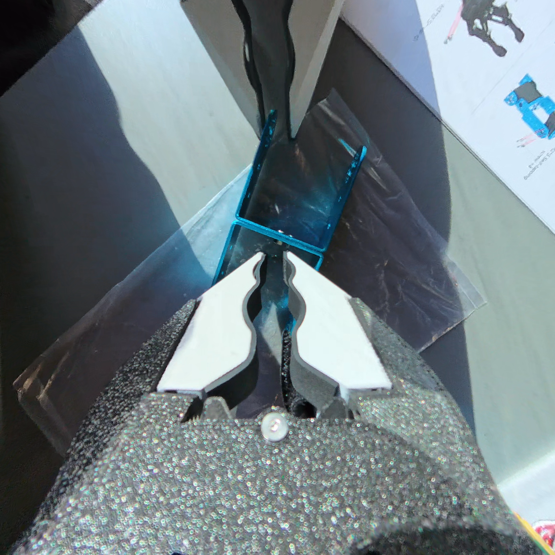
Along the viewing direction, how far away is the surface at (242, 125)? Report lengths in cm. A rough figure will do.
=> 15 cm.
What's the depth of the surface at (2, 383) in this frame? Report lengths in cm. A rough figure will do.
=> 17 cm.
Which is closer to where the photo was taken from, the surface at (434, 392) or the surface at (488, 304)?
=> The surface at (434, 392).
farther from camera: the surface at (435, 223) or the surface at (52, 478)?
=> The surface at (52, 478).
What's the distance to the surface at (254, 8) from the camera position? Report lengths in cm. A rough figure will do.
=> 14 cm.
